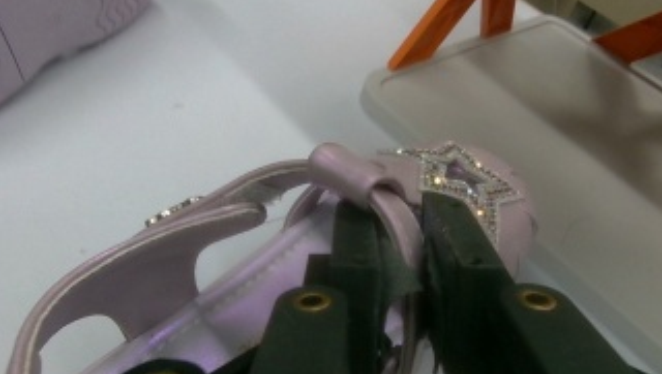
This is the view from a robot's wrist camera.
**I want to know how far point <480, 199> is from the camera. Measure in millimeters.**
140 millimeters

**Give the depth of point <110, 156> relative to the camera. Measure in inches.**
8.3 inches

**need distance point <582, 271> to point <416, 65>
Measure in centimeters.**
16.3 centimeters

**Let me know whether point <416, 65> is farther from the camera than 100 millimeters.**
yep

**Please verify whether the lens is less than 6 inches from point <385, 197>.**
yep

